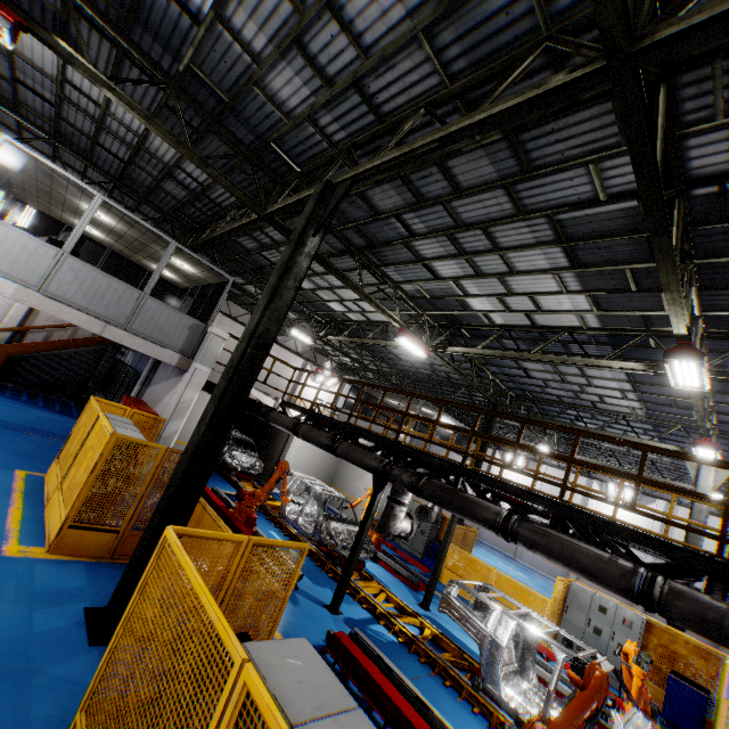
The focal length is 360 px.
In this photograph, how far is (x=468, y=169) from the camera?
6.79 metres

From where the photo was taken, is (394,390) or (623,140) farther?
(394,390)

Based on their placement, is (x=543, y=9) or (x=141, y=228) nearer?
(x=543, y=9)

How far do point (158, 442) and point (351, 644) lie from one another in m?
7.96

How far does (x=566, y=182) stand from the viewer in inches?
246

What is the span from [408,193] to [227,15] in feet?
13.9

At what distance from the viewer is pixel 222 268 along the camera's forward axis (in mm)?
18297

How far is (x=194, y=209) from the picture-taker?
13117mm

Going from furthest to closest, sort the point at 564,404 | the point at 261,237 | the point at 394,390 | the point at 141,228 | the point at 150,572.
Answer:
the point at 564,404
the point at 261,237
the point at 141,228
the point at 394,390
the point at 150,572

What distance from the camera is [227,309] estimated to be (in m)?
23.9

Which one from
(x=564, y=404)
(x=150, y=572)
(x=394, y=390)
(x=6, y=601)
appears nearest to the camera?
(x=150, y=572)

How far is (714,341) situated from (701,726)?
10.0m

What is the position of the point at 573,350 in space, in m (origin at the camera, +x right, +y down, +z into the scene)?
(6.85, -0.47, 11.94)

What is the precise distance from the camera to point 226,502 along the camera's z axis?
487 inches

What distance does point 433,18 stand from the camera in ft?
15.4

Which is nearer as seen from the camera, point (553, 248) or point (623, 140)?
point (623, 140)

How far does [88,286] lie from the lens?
9711 millimetres

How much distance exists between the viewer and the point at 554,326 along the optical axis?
10938mm

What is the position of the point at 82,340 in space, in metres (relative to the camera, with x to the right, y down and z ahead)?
(-14.56, -1.27, 18.83)

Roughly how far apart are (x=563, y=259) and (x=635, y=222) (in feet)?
5.45

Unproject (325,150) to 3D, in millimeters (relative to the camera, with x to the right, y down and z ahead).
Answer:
(-841, -4568, 7797)

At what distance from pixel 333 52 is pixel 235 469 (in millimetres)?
16795

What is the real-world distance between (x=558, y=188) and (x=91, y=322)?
37.6 ft
